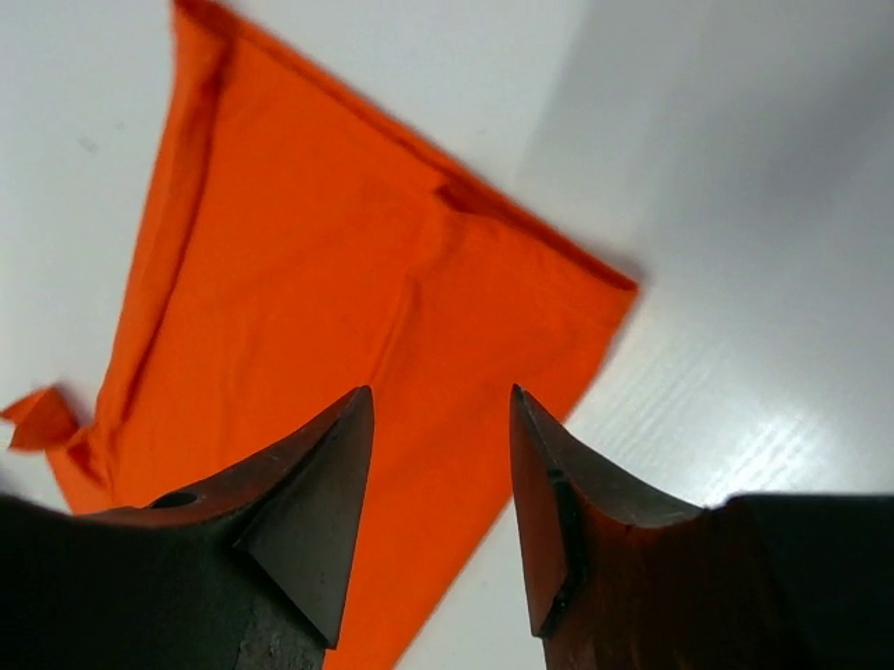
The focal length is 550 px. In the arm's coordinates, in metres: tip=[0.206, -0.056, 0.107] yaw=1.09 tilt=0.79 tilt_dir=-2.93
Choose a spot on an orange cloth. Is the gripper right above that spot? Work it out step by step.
Orange cloth: at (321, 257)
Spot straight below the gripper: (573, 319)
Gap right in the picture: about -0.141 m
Gap up in the picture: about 0.013 m
Picture right, in the arm's axes = (cos(yaw), sin(yaw)) = (cos(1.09), sin(1.09)) = (0.462, 0.887)
Picture up, in the arm's axes = (-sin(yaw), cos(yaw)) = (-0.887, 0.462)
Move = gap right * picture right + gap up * picture up = -0.141 * (0.462, 0.887) + 0.013 * (-0.887, 0.462) = (-0.077, -0.119) m
New position = tip + move = (0.206, -0.056) + (-0.077, -0.119) = (0.129, -0.175) m
Distance to move = sqrt((-0.077)^2 + (-0.119)^2) = 0.142 m
Lined up (within 0.02 m)? 0.142 >= 0.02, so no
